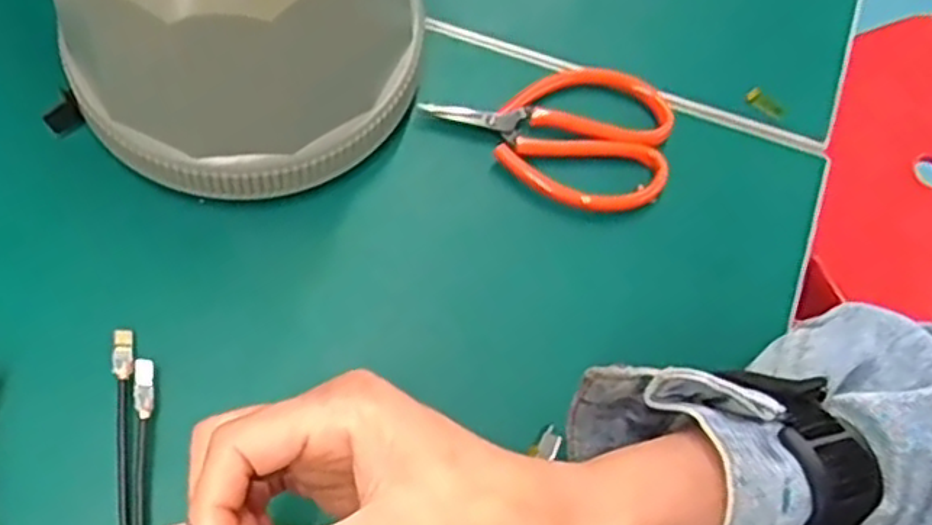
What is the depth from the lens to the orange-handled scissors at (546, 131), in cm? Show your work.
Opposite edges: (419, 107), (670, 135)
True size across the line of sight ≈ 11.8 cm
Apparent size = √((670 - 419)² + (135 - 107)²) = 253 px
Focal length ≈ 840 px
Depth = focal length × true size / apparent size = 840 × 11.8 / 253 = 39.2 cm
